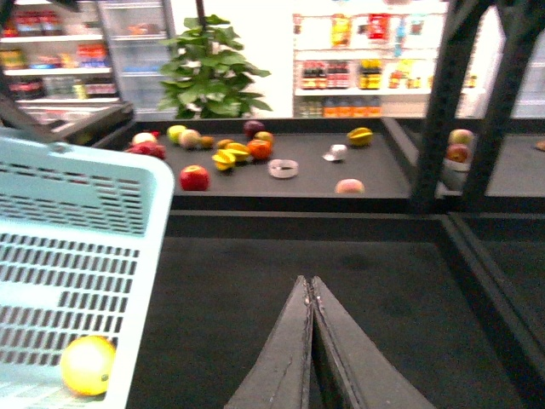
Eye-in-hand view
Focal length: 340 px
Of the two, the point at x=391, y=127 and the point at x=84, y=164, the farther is the point at x=391, y=127.
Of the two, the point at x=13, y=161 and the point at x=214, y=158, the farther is the point at x=214, y=158.
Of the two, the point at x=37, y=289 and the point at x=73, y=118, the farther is the point at x=73, y=118.
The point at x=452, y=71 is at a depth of 65.5 cm.
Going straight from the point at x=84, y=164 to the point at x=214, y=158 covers 83.1 cm.
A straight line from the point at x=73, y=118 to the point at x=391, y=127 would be 123.0 cm long.
